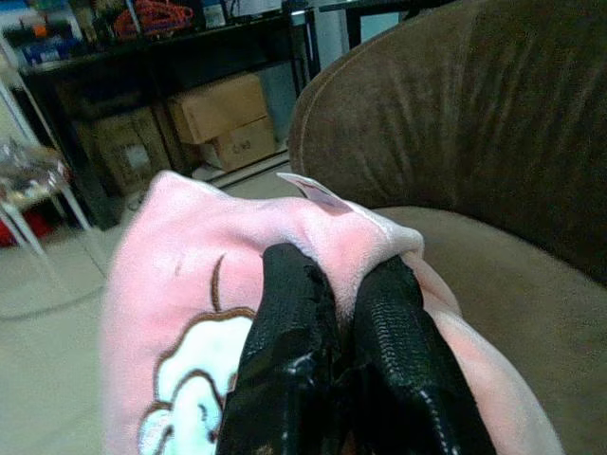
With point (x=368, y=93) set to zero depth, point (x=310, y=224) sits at -0.581 m.
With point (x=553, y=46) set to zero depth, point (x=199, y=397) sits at -0.409 m.
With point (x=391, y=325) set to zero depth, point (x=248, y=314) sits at 0.044 m.
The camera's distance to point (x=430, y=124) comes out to 0.653 m.
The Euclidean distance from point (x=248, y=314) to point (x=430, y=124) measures 0.623 m.
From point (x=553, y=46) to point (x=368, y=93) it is 0.274 m.
